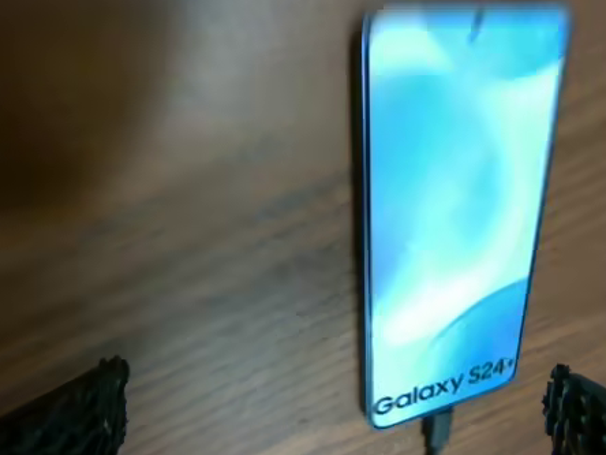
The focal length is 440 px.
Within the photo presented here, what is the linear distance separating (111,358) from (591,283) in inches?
8.07

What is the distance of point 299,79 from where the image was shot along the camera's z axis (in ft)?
0.41

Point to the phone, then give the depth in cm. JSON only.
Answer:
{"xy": [456, 208], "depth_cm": 14.7}

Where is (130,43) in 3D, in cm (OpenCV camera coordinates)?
(-4.1, -4.4, 11.0)

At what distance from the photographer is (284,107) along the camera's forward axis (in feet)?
0.41

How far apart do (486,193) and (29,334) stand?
0.15 m

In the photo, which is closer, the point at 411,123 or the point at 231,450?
the point at 411,123

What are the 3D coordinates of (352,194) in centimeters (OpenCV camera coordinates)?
(1.6, -1.1, 14.2)

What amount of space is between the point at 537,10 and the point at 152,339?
0.509ft

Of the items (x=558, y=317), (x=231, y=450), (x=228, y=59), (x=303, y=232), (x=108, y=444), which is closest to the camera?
(x=108, y=444)

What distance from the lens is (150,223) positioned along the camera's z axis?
127 mm

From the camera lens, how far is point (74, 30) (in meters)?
0.11

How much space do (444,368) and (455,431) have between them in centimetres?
5.4

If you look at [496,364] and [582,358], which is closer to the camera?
[496,364]

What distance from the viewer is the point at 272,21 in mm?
117

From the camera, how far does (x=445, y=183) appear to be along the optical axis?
142 mm

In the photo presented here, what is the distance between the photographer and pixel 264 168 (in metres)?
0.13

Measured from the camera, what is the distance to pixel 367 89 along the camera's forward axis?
123 millimetres
